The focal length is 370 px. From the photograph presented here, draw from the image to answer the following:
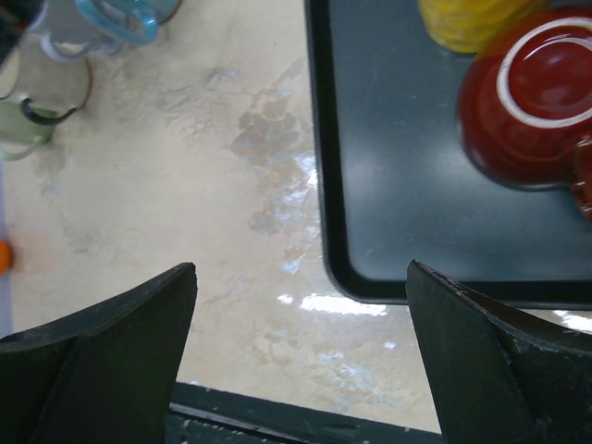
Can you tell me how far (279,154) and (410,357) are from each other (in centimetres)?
22.1

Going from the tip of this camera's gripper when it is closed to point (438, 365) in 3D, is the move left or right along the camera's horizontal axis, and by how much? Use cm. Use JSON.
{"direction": "right", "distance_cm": 4.4}

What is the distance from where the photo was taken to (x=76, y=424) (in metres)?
0.074

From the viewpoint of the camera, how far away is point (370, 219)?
31.8cm

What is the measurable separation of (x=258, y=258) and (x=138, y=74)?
281 mm

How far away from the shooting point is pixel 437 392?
11.5cm

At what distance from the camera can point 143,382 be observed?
10.2 cm

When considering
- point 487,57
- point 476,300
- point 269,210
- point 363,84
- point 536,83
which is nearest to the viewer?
point 476,300

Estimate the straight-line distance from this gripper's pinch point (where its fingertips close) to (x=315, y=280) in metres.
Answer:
0.200

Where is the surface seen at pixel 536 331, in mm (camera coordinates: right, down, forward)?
(50, 22, 77)

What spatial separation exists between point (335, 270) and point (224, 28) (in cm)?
28.1

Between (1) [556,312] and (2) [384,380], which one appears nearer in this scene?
(1) [556,312]

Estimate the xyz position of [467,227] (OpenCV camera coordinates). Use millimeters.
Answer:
(128, 0, 283)

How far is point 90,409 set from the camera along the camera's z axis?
0.076 meters

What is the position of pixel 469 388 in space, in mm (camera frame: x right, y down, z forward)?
(42, 41, 92)

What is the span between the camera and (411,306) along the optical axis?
0.143 metres

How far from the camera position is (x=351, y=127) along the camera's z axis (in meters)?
0.322

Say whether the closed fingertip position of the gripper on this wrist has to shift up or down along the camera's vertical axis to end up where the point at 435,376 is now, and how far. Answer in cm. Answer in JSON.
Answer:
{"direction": "down", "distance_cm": 3.0}

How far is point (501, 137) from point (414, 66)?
4.64 inches

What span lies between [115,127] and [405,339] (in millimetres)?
432

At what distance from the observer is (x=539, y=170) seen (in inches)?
8.58

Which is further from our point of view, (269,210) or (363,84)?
(269,210)

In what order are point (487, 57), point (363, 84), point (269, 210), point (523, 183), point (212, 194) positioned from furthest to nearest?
point (212, 194) > point (269, 210) > point (363, 84) > point (523, 183) > point (487, 57)

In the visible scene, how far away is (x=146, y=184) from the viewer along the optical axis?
0.446m

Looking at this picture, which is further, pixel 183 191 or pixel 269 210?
pixel 183 191

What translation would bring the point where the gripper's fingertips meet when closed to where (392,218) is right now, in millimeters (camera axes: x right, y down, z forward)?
(77, -25, 160)

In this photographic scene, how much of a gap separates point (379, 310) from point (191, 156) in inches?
10.32
